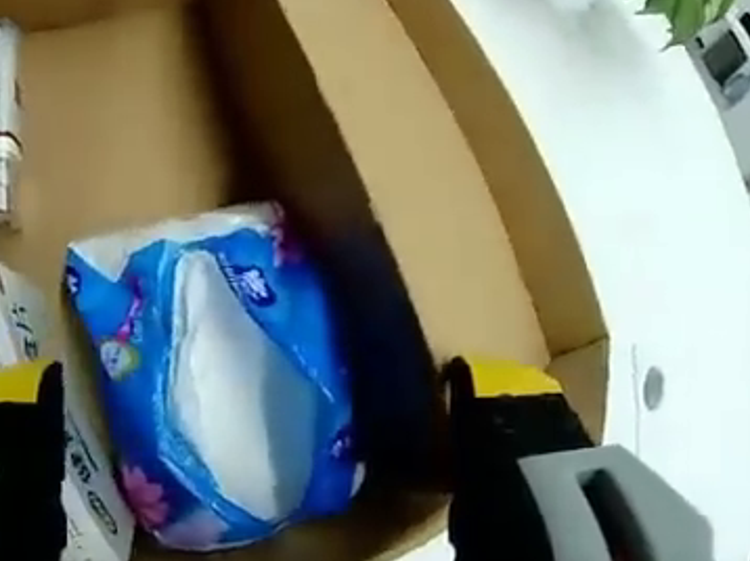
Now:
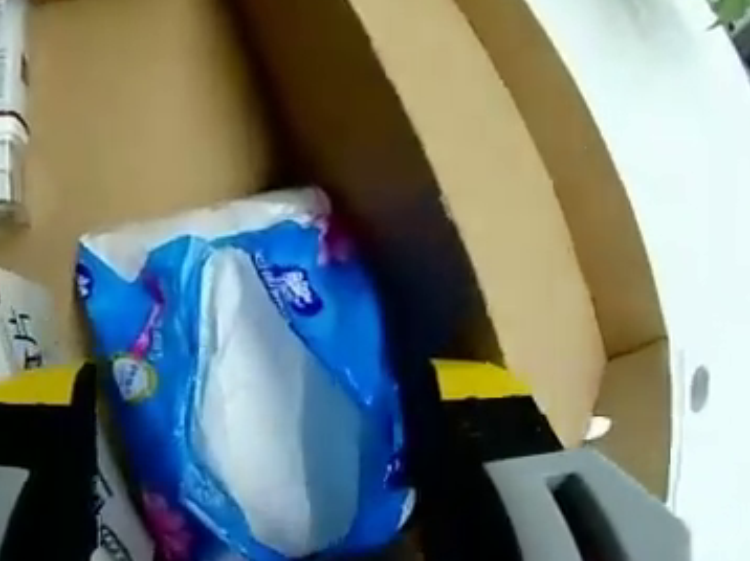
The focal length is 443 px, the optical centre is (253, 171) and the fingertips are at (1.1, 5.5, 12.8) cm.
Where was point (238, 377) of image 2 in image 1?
[207, 359]
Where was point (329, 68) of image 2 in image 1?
[284, 97]
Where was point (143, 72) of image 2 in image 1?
[123, 95]
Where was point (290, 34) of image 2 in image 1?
[252, 66]
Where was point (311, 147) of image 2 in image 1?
[270, 161]
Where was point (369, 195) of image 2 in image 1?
[317, 205]
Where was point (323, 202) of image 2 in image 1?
[278, 212]
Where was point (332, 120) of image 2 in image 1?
[286, 141]
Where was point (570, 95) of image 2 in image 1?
[513, 122]
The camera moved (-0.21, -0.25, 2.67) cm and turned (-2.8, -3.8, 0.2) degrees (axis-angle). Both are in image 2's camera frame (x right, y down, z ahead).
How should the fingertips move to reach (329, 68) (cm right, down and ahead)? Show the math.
In image 1: (284, 97)
Lens distortion: too large to triangulate
Depth: about 15.1 cm
Right of the camera = (x - centre x) * depth / focal length = (329 - 253) * 15.1 / 443 = 2.6 cm
Down from the camera = (y - centre y) * depth / focal length = (68 - 171) * 15.1 / 443 = -3.5 cm
From the fingertips = (right, down, depth) - fingertips = (2.6, -3.5, 15.1) - (1.1, 5.5, 12.8) = (1.5, -9.0, 2.3) cm
Between the fingers? no
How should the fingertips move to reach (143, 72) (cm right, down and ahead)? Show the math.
In image 1: (123, 95)
Lens distortion: too large to triangulate
Depth: about 21.0 cm
Right of the camera: about -5.4 cm
Down from the camera: about -4.9 cm
From the fingertips = (right, down, depth) - fingertips = (-5.4, -4.9, 21.0) - (1.1, 5.5, 12.8) = (-6.5, -10.4, 8.2) cm
Between the fingers? no
